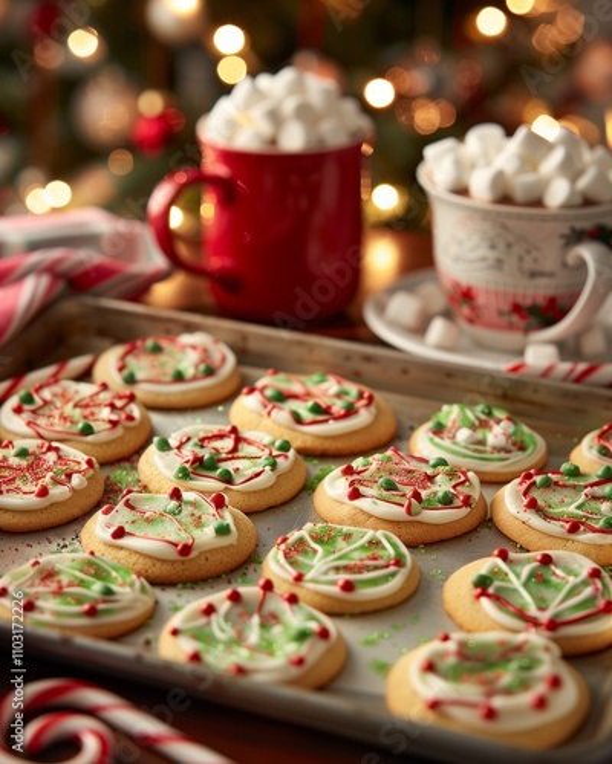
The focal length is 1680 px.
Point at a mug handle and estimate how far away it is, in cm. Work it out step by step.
Location: (162, 219)
Opposite edges: (175, 170), (228, 291)
Size in the image = sqrt((228 - 175)^2 + (291 - 170)^2) = 132 px
Real size ≈ 6.7 cm
Distance = focal length * real size / size in the image = 1680 * 6.7 / 132 = 85.3 cm
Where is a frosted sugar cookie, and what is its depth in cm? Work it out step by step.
Location: (491, 688)
Opposite edges: (387, 676), (589, 700)
Size in the image = sqrt((589 - 387)^2 + (700 - 676)^2) = 203 px
Real size ≈ 7.2 cm
Distance = focal length * real size / size in the image = 1680 * 7.2 / 203 = 59.6 cm
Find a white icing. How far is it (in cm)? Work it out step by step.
Location: (498, 682)
Opposite edges: (409, 673), (577, 691)
Size in the image = sqrt((577 - 409)^2 + (691 - 673)^2) = 169 px
Real size ≈ 6.0 cm
Distance = focal length * real size / size in the image = 1680 * 6.0 / 169 = 59.6 cm
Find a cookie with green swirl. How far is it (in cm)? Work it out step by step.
Location: (172, 535)
Opposite edges: (81, 530), (256, 540)
Size in the image = sqrt((256 - 81)^2 + (540 - 530)^2) = 175 px
Real size ≈ 7.1 cm
Distance = focal length * real size / size in the image = 1680 * 7.1 / 175 = 68.2 cm
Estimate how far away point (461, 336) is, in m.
0.850
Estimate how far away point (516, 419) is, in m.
0.767
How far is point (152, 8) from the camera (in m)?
1.109
